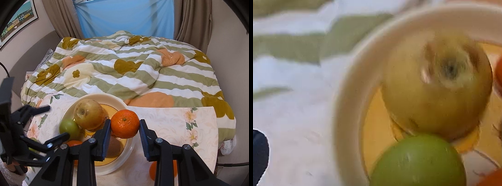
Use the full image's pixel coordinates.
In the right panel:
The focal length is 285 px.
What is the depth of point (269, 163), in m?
0.188
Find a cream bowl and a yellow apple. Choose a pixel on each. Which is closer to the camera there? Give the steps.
Cream bowl: at (344, 102), depth ~ 18.5 cm
Yellow apple: at (436, 83), depth ~ 15.2 cm
Comparison: 15.2 < 18.5
Closer: yellow apple
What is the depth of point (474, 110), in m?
0.159
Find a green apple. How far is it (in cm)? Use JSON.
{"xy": [416, 179], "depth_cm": 13.2}
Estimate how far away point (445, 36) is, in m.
0.165
